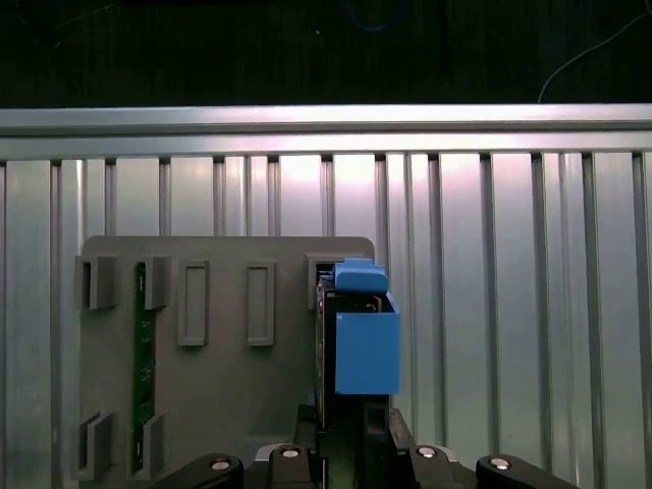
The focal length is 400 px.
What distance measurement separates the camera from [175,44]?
112.4cm

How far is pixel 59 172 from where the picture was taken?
293 mm

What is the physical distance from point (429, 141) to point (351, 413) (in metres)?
0.228

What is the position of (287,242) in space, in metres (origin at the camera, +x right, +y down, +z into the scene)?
(-0.028, -0.005, 0.287)

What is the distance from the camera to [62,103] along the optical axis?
3.649 ft

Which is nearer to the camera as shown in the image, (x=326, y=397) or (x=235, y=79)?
(x=326, y=397)

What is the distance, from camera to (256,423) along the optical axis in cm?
28.4

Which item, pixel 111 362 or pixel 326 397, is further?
pixel 111 362

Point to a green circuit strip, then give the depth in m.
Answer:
[144, 357], 0.269 m

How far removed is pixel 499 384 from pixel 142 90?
46.45 inches

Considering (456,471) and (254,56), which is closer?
(456,471)

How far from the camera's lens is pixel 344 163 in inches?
11.76

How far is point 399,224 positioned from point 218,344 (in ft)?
0.515

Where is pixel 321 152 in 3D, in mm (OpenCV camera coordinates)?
(-4, -72, 298)

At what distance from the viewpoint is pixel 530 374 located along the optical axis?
29.9cm

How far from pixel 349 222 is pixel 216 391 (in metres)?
0.154

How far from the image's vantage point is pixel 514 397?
0.298 meters

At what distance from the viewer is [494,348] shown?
0.300 m
